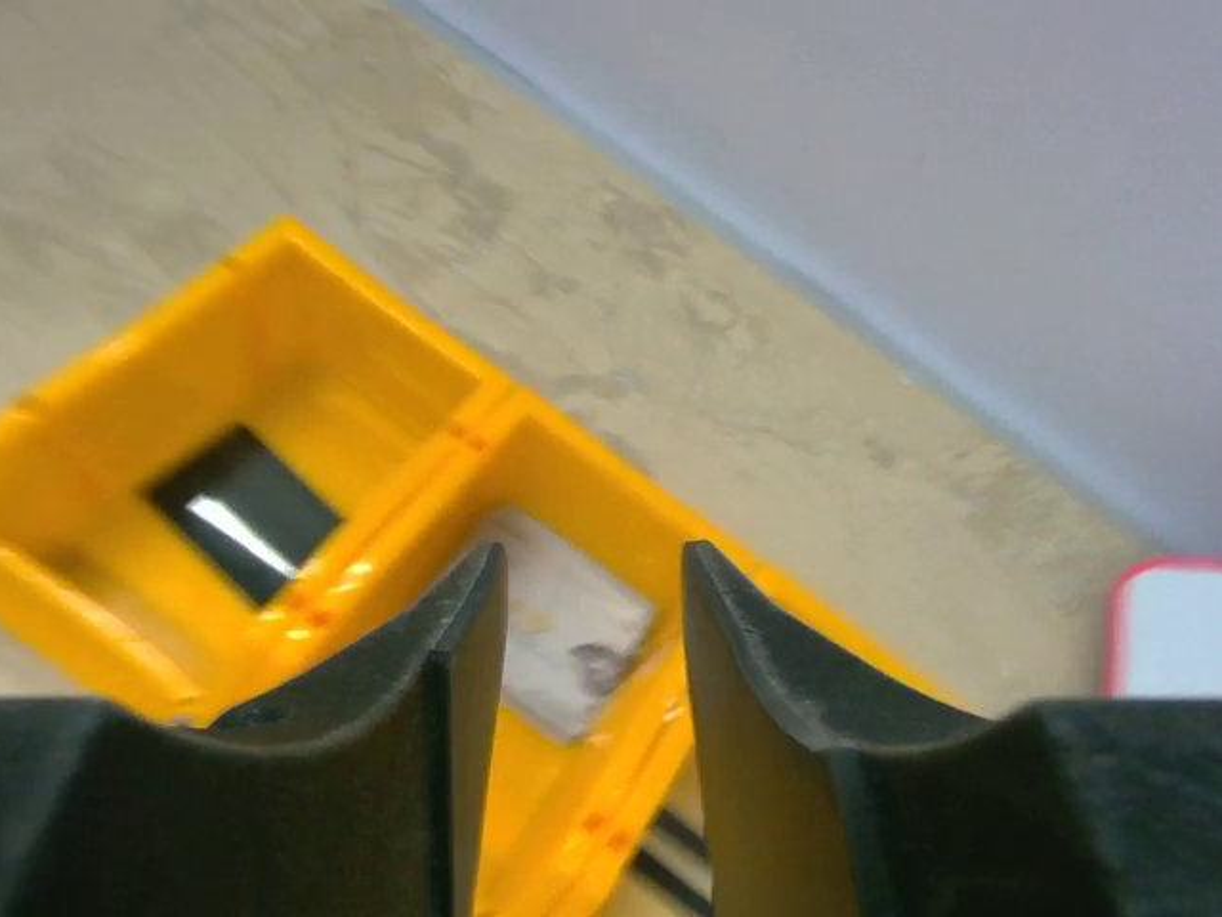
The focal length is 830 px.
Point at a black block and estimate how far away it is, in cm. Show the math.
Pixel: (245, 512)
Endpoints: (203, 552), (288, 467)
Size in the image = √((288 - 203)² + (552 - 467)²) = 120 px
True size ≈ 5.0 cm
Depth = focal length · true size / size in the image = 830 · 5.0 / 120 = 34.6 cm
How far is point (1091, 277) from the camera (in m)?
0.467
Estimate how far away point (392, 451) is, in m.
0.387
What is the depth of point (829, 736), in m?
0.066
